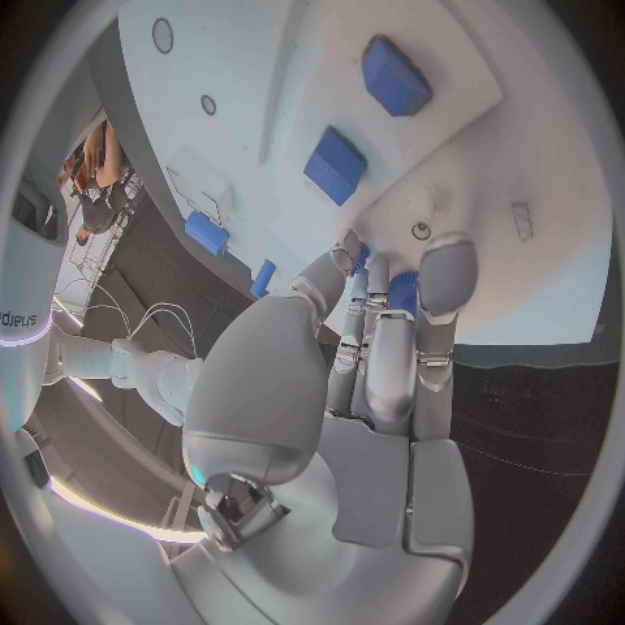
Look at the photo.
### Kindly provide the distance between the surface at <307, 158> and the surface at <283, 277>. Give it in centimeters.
16.3

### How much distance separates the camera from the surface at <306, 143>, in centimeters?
7.4

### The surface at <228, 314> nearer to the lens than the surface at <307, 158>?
No.

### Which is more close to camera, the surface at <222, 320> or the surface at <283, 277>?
surface at <283, 277>

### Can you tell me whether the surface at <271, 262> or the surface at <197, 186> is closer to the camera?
surface at <197, 186>

